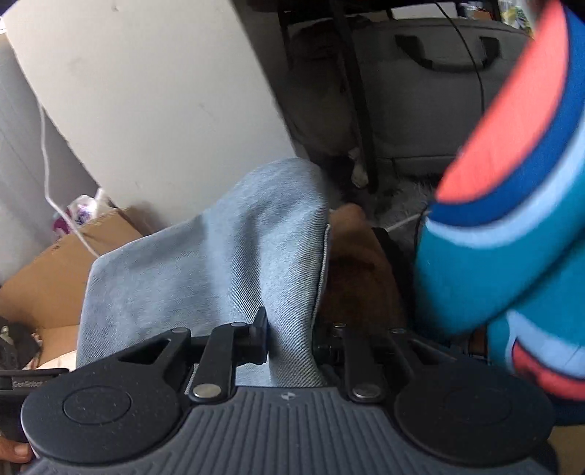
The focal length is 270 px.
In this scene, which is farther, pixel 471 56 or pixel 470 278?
pixel 471 56

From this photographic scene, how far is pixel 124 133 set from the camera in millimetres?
226

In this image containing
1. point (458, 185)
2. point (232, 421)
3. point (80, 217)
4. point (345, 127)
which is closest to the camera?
point (232, 421)

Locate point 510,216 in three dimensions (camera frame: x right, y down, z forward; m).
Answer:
(0.068, -0.010, 0.063)

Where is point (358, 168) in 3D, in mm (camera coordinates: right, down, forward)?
(125, -150, 480)

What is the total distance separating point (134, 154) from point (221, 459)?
29.7 cm

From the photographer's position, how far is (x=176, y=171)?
27.1 cm

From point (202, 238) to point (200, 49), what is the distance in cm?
17.3

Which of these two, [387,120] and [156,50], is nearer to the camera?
[156,50]

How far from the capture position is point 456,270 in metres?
0.109

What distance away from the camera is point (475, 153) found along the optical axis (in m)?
0.076

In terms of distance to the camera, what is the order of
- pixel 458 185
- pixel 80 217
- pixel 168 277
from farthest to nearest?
pixel 80 217 > pixel 168 277 > pixel 458 185

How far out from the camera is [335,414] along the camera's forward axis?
50 mm

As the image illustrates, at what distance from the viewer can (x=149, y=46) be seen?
16.8cm

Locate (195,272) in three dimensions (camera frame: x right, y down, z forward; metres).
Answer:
(-0.062, 0.015, 0.165)

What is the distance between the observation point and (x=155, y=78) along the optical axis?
19.3 centimetres

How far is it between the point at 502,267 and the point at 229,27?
258 mm

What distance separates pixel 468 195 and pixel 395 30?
0.393 metres

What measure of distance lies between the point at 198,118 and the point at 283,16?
0.489 meters

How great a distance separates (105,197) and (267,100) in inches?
10.72

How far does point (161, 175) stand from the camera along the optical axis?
0.886 ft

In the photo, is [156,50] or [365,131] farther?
[365,131]

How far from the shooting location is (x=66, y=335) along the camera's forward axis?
20.32 inches
